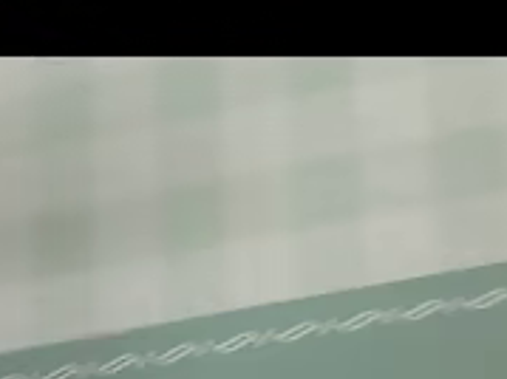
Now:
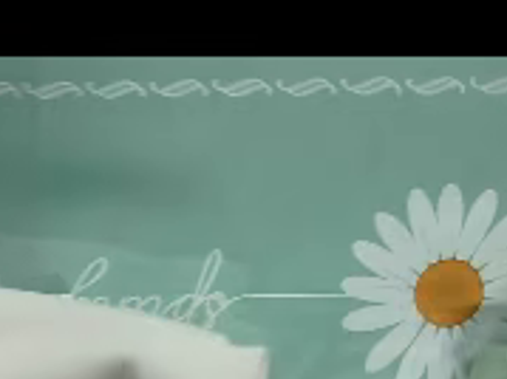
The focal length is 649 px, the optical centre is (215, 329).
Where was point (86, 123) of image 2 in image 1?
out of view
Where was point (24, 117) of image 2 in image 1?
out of view
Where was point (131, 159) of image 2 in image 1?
out of view
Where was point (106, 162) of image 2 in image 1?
out of view
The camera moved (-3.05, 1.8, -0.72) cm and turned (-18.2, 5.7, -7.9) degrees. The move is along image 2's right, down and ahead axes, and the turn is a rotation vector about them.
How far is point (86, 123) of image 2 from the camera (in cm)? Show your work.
Match in image 1: out of view, so can't triangulate
Estimated depth: about 39.1 cm
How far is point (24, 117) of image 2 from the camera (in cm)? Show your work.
Match in image 1: out of view, so can't triangulate
Estimated depth: about 39.1 cm
